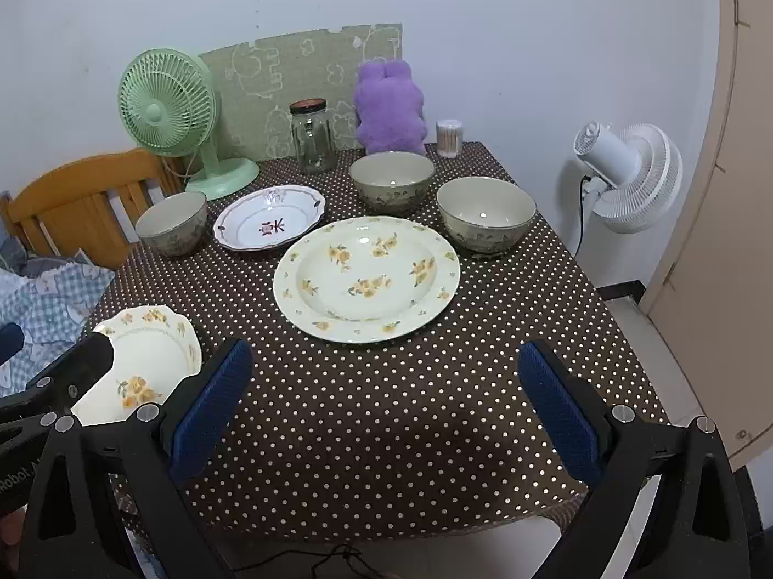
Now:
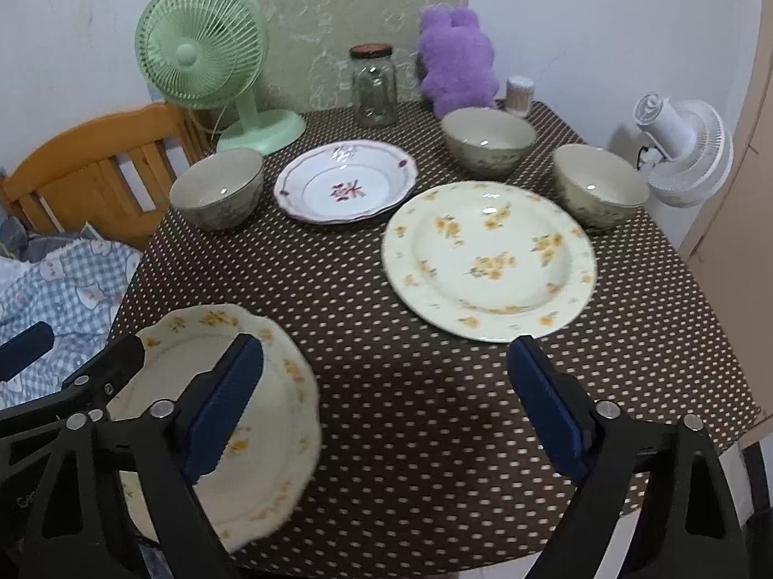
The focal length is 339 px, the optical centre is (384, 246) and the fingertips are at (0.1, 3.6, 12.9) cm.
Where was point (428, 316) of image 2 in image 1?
[291, 319]
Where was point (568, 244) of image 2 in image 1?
[437, 266]
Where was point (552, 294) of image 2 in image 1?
[409, 308]
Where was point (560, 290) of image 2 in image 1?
[414, 305]
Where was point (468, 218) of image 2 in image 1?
[358, 247]
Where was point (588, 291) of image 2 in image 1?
[442, 305]
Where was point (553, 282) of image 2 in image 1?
[415, 298]
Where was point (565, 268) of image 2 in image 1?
[428, 287]
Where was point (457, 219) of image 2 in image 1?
[348, 248]
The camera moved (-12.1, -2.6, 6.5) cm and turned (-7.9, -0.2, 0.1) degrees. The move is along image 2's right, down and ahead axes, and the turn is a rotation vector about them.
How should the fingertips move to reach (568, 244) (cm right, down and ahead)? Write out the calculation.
Same point in image 1: (437, 266)
Lens distortion: too large to triangulate
Estimated depth: about 29.6 cm
Right of the camera: about 17.9 cm
Down from the camera: about -0.1 cm
Offset = (right, down, depth) - fingertips = (17.9, -0.1, 29.6) - (0.1, 3.6, 12.9) = (17.8, -3.7, 16.7) cm
Is that point where the fingertips would close? no
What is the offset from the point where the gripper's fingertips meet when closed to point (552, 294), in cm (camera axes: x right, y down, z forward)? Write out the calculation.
Same point in image 1: (409, 308)
Lens distortion: too large to triangulate
Estimated depth: about 26.7 cm
Right of the camera: about 14.6 cm
Down from the camera: about 4.2 cm
Offset = (right, down, depth) - fingertips = (14.6, 4.2, 26.7) - (0.1, 3.6, 12.9) = (14.5, 0.6, 13.8) cm
Is that point where the fingertips would close? no
